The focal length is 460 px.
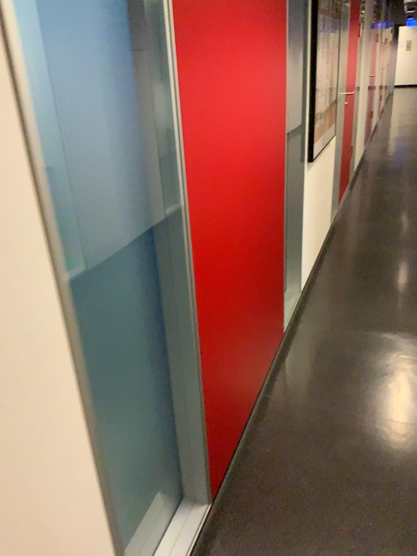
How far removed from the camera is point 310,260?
3.14 meters

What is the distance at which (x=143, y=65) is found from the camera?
981mm

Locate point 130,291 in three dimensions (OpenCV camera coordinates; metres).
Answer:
(-0.19, 0.05, 1.11)

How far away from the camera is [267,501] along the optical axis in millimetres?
1564

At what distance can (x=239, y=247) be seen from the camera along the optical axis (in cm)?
155

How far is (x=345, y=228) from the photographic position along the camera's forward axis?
13.4ft

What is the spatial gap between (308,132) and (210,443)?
1.77 m

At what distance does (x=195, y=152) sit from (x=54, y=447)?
719mm

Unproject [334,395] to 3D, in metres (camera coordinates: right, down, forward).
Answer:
(0.56, 0.55, 2.05)

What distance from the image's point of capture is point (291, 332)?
8.34ft

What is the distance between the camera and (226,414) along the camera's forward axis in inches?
64.6

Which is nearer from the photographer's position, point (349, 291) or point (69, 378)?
point (69, 378)

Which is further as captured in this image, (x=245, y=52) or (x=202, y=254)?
(x=245, y=52)

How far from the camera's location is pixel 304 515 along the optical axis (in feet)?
4.96

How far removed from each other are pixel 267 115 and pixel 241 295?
0.69 meters

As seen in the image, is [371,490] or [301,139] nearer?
[371,490]

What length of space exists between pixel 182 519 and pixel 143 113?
3.90ft

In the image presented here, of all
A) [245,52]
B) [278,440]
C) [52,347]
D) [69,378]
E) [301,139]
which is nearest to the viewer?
[52,347]

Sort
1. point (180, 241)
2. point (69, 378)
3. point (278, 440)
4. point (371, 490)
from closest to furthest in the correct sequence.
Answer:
point (69, 378) → point (180, 241) → point (371, 490) → point (278, 440)

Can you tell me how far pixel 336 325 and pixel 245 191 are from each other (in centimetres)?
131

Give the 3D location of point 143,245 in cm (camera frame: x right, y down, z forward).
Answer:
(-16, -6, 113)

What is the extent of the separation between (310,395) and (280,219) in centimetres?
80

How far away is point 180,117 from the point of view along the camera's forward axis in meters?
1.02
